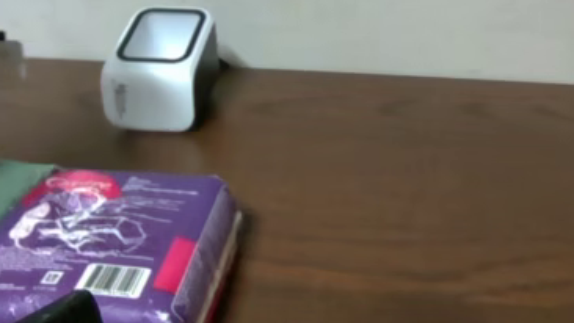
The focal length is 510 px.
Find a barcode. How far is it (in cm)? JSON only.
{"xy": [112, 281], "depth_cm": 24.2}
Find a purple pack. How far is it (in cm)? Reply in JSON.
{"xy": [123, 235], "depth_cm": 26.8}
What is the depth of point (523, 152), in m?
0.453
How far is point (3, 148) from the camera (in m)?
0.457
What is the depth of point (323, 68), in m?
0.596
